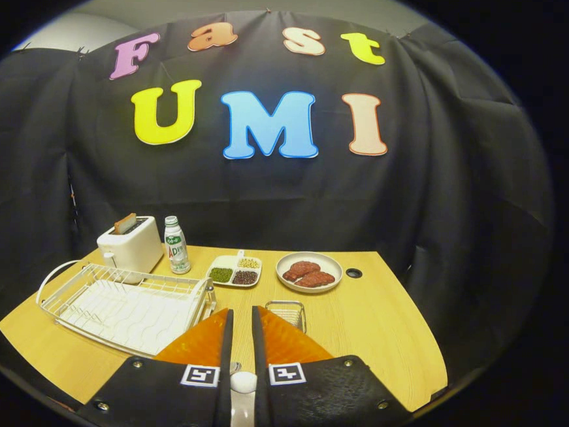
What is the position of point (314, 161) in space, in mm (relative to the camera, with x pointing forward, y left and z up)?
(798, -120, 229)

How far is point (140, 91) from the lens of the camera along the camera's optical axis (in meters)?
0.614

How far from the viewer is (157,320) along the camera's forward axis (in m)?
0.363

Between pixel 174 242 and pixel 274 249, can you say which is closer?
pixel 174 242

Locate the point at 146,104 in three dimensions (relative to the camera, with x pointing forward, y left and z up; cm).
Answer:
(63.9, 53.9, 53.7)

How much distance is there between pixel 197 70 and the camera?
633mm

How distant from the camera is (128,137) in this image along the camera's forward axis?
0.666m

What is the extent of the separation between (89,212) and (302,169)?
3.358 feet

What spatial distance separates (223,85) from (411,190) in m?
0.918

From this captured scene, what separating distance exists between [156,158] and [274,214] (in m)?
0.542

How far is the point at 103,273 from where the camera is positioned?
1.484 ft

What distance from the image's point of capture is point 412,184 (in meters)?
0.821

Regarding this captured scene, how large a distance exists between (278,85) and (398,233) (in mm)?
884

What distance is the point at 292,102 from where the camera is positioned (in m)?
0.725

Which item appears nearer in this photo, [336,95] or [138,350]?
[138,350]

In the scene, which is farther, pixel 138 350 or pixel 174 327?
pixel 174 327

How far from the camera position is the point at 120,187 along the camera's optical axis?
0.720 m

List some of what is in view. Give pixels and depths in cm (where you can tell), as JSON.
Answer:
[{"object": "white wire dish rack", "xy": [125, 305]}, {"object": "white toaster", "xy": [130, 246], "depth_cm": 45.9}, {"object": "small wire basket", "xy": [287, 312]}, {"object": "small white plastic bottle", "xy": [176, 244], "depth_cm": 54.8}, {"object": "light wooden table", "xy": [377, 321], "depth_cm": 42.9}]
